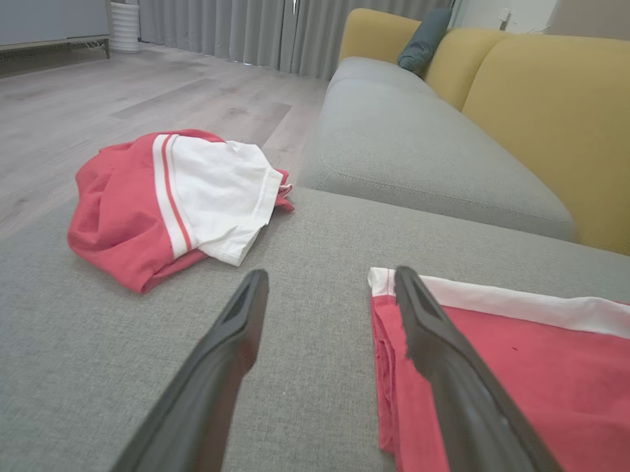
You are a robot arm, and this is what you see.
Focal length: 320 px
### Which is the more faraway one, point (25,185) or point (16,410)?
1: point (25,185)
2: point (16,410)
1

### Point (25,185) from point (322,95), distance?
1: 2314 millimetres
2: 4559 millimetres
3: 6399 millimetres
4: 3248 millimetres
1

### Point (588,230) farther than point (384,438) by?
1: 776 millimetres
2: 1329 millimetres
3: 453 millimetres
3

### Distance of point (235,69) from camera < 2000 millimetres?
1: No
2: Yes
1

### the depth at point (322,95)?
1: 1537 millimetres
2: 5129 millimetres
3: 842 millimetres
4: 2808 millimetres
4

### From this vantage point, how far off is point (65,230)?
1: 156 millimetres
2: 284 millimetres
2

